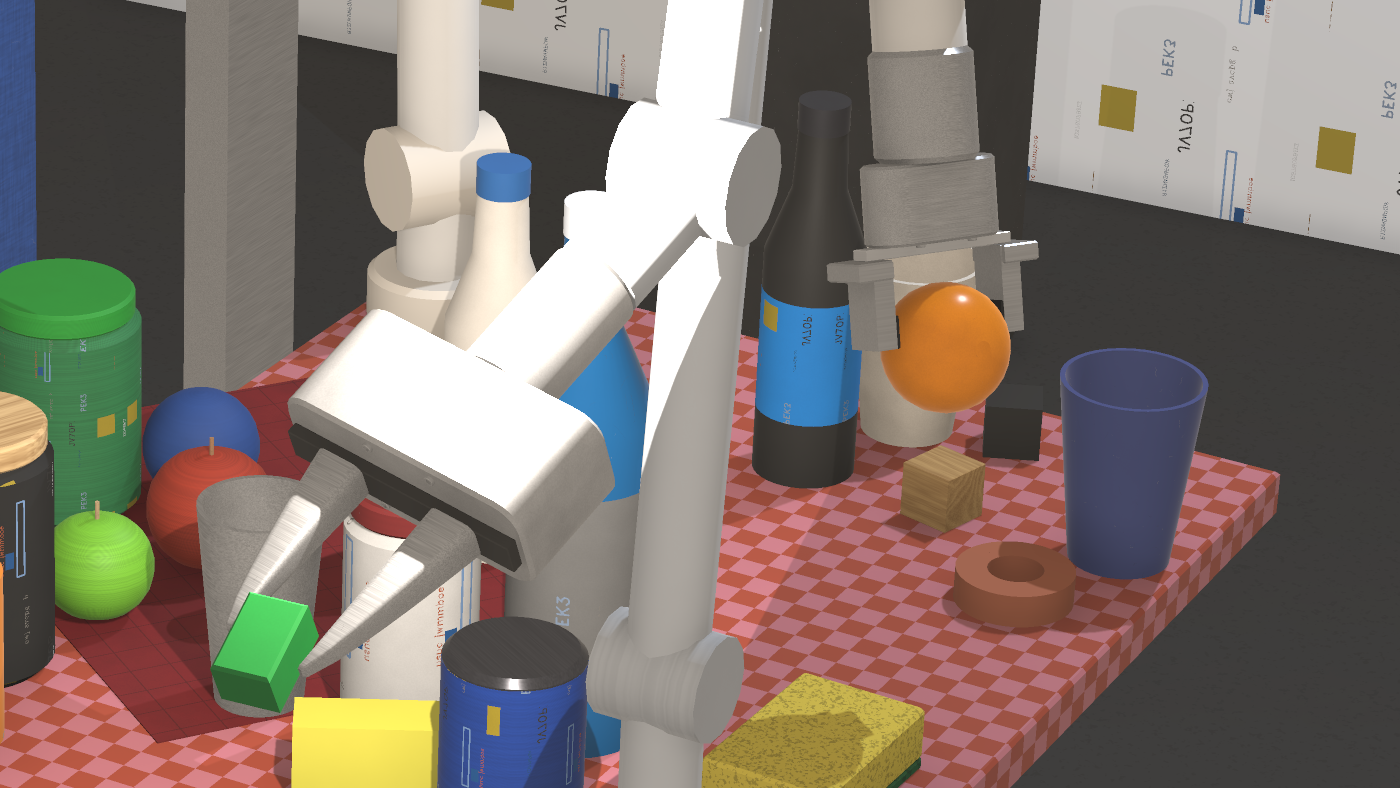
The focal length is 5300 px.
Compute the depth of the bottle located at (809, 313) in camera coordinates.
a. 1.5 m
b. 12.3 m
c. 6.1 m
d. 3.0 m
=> d
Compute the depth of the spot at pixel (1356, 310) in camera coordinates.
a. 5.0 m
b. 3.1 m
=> a
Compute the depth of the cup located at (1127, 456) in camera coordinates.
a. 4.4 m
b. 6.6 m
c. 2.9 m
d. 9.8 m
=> c
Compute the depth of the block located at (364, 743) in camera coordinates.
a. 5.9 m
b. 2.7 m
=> b
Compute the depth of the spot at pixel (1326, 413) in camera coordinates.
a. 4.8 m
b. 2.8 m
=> a
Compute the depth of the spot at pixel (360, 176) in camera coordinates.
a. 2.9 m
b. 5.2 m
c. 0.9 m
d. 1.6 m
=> b
